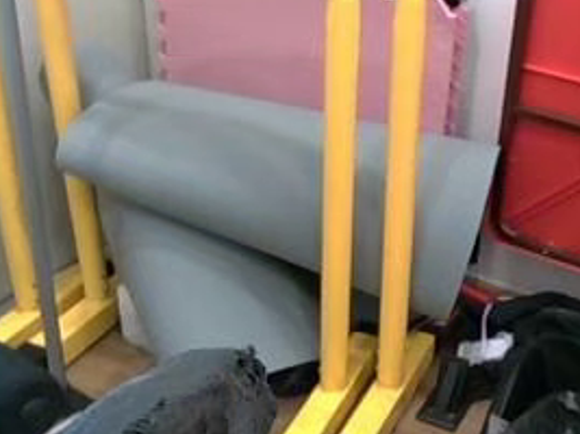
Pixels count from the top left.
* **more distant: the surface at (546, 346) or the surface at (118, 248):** The surface at (118, 248).
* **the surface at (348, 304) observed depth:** 3.8 ft.
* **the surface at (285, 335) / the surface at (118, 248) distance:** 0.9 ft.
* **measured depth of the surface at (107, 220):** 4.2 ft.
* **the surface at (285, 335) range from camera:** 4.0 ft.
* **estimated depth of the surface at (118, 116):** 4.0 ft.
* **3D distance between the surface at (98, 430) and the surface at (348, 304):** 3.6 ft.
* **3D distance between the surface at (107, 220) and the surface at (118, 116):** 0.5 ft.
